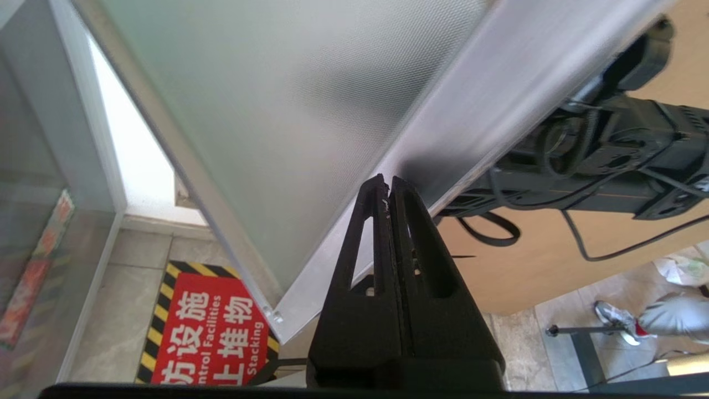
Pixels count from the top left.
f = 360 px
### What is the distance between the camera and the red floor sign at (204, 332)?
[1] 3 feet
[2] 4 feet
[2] 4 feet

### How much further away from here is point (106, 275) than point (658, 62)?
[1] 3 feet
[2] 6 feet
[3] 10 feet
[4] 17 feet
[1] 3 feet

### Which one is farther, camera-wise: point (475, 199) or point (557, 328)?
[1] point (557, 328)
[2] point (475, 199)
[1] point (557, 328)

### What's the depth of point (168, 207) in this frame?
[1] 4 feet
[2] 7 feet
[1] 4 feet

### Depth to point (195, 253), please.
[1] 3 feet
[2] 5 feet
[2] 5 feet

